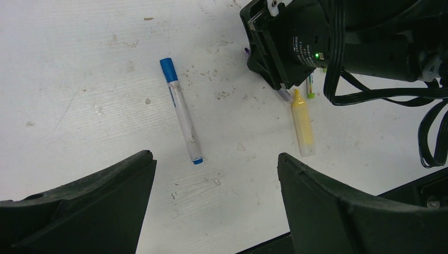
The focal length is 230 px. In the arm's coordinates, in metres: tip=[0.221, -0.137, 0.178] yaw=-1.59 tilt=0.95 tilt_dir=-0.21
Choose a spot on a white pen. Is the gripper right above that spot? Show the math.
White pen: pixel (167, 64)
Spot straight below the gripper: (188, 147)
Error right in the picture ≈ -0.030 m
Error up in the picture ≈ 0.107 m
Picture right, in the arm's axes = (cos(yaw), sin(yaw)) = (cos(-1.59), sin(-1.59)) = (-0.019, -1.000)
Picture up, in the arm's axes = (-sin(yaw), cos(yaw)) = (1.000, -0.019)
Move = error right × picture right + error up × picture up = -0.030 × (-0.019, -1.000) + 0.107 × (1.000, -0.019) = (0.108, 0.028) m
Target = tip + move = (0.221, -0.137) + (0.108, 0.028) = (0.329, -0.109) m
Distance to move = √(0.108² + 0.028²) = 0.112 m
Lined up (within 0.02 m)? 0.112 ≥ 0.02, so no
